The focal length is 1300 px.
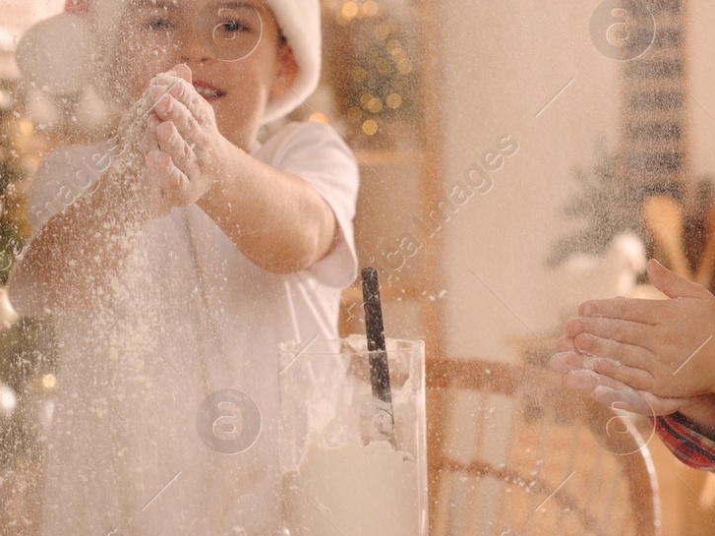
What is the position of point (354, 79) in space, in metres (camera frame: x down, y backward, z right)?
(-0.16, -1.07, 0.00)

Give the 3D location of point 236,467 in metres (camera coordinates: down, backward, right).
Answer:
(0.16, -1.05, -0.10)

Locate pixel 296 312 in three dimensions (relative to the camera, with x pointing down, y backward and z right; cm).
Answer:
(4, -106, -5)

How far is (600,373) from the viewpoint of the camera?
1.07 m

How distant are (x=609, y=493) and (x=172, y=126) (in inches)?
19.4

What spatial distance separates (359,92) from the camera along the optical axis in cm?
108

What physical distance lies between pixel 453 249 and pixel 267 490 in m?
0.25

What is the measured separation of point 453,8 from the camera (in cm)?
109

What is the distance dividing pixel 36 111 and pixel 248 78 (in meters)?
0.17

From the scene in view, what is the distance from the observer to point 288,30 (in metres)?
1.06

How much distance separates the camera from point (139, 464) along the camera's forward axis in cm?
105

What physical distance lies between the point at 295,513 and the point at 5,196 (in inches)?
13.3

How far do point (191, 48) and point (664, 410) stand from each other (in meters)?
0.47

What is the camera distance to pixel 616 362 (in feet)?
3.35

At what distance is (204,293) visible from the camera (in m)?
1.05

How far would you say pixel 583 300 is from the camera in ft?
3.73

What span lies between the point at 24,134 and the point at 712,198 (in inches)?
23.8

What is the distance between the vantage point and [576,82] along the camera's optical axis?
1121mm
